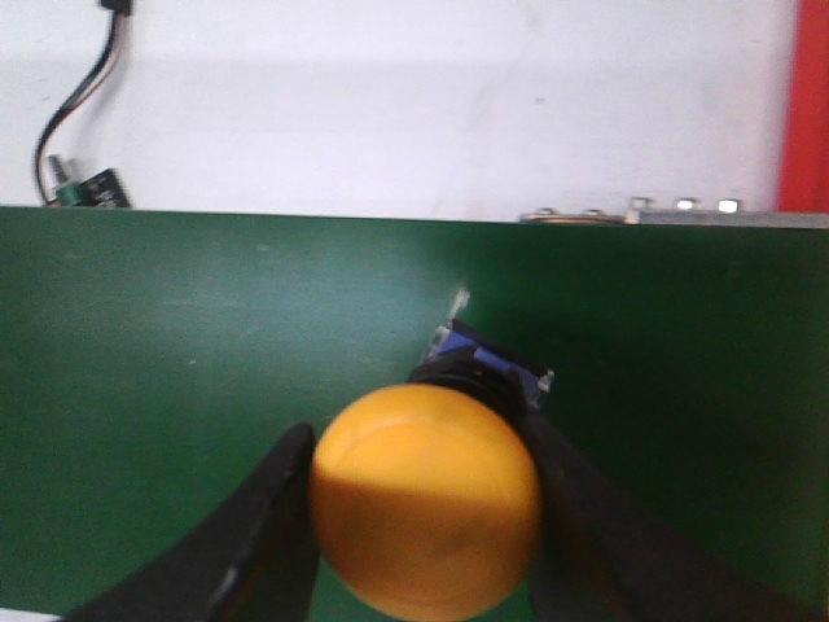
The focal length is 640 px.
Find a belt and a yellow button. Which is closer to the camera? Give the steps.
Belt: at (170, 362), depth ≈ 22.8 cm
Yellow button: at (428, 504), depth ≈ 9.2 cm
Depths: 9.2 < 22.8
Answer: yellow button
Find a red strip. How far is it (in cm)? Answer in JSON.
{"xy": [806, 104], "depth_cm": 23.8}
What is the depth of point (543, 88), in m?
0.277
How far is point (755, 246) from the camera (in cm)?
20.4
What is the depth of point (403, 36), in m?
0.284
